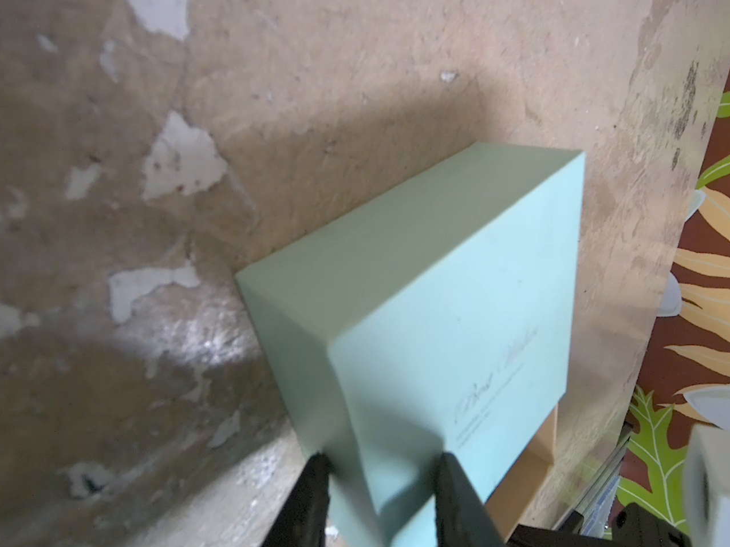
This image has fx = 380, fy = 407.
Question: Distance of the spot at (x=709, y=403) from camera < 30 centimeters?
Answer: No.

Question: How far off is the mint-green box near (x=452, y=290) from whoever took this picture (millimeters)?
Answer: 79 millimeters.

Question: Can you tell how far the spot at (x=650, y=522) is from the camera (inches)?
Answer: 7 inches.

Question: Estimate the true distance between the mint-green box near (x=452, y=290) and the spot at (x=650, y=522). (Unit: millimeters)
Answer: 181 millimeters.

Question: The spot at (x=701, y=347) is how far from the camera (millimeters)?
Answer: 476 millimeters.

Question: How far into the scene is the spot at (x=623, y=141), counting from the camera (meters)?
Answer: 0.22 meters.

